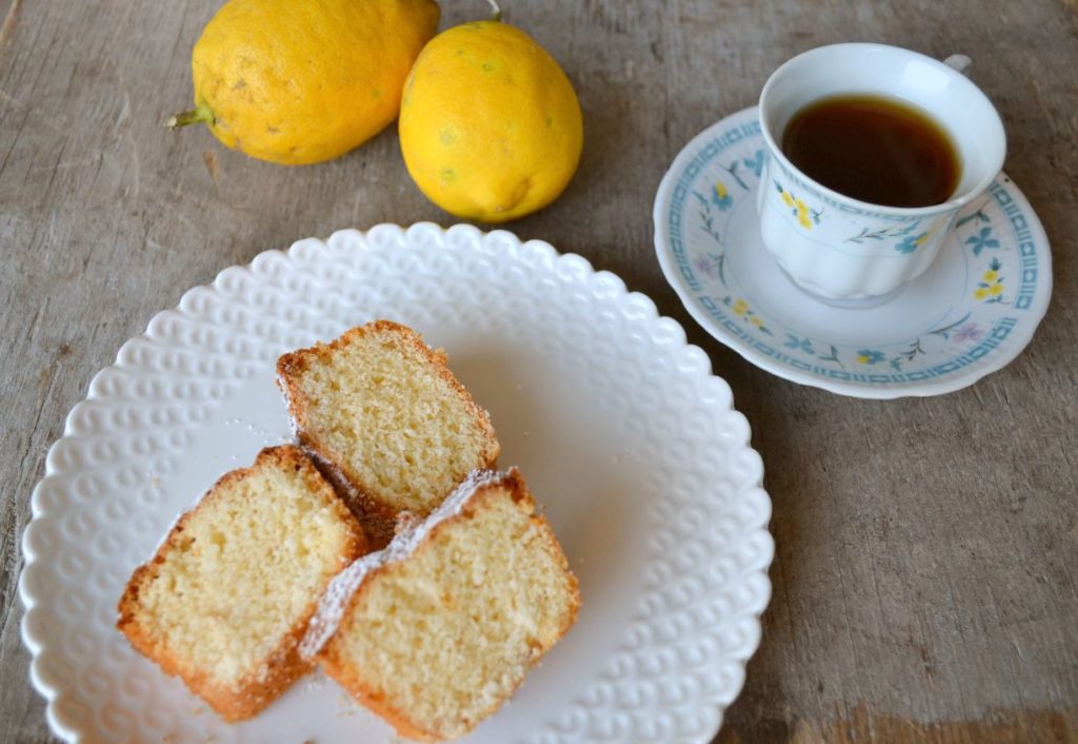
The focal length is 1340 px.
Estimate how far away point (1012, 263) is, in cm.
49.5
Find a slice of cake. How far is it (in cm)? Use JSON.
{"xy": [447, 611], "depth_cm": 40.7}
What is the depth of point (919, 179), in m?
0.473
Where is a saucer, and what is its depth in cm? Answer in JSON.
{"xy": [849, 334], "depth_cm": 49.0}
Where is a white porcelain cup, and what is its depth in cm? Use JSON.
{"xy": [845, 222], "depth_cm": 46.0}
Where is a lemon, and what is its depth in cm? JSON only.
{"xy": [490, 122], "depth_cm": 48.0}
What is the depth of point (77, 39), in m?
0.591
